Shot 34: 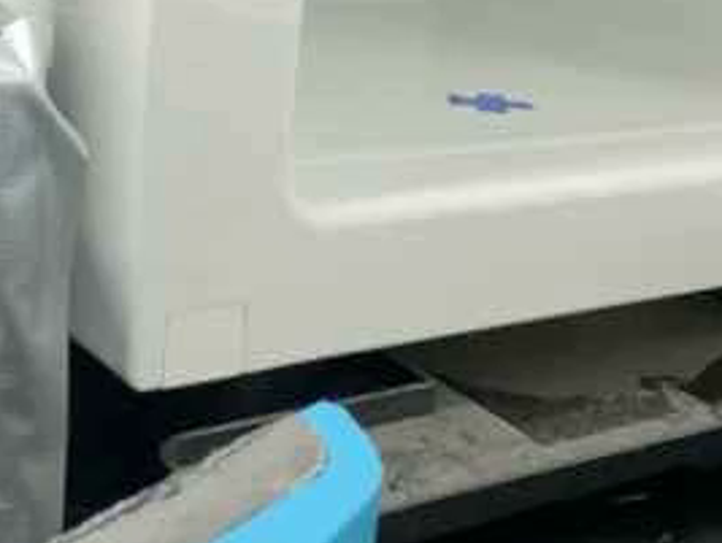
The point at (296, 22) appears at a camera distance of 8.7 inches.
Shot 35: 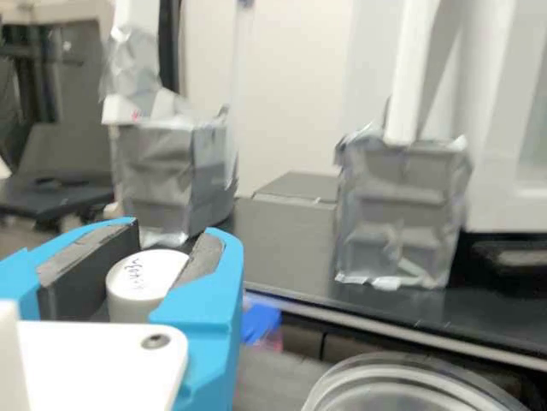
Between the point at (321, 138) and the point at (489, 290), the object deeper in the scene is the point at (321, 138).
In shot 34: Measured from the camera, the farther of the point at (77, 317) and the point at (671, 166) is the point at (671, 166).
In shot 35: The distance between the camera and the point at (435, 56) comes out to 13.3 inches.
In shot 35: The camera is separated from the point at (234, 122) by 13.1 inches.
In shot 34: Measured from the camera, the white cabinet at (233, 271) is 9.1 inches away.
